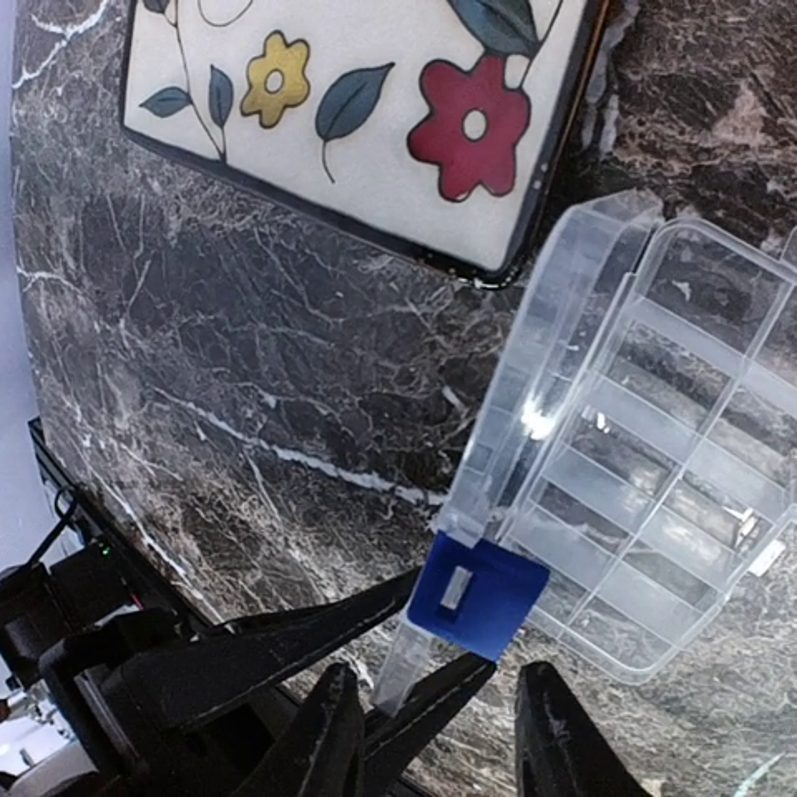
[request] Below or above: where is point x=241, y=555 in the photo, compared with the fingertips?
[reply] above
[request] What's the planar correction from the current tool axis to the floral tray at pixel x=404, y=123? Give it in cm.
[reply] left by 1.0 and up by 9.4
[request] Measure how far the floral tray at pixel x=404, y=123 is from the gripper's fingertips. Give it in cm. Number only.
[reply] 14.0
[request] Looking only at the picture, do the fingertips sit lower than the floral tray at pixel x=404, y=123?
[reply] yes
